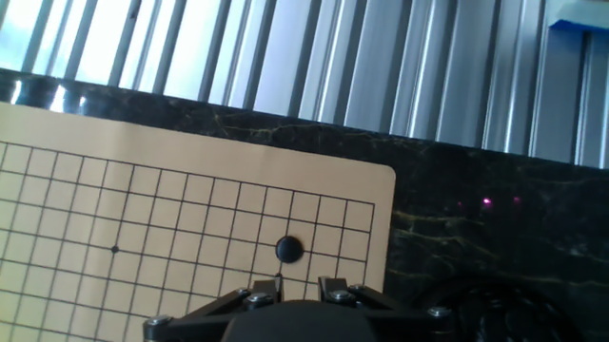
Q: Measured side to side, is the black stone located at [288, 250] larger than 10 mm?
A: Yes.
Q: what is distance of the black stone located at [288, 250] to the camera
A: Roughly 349 mm from the viewpoint.
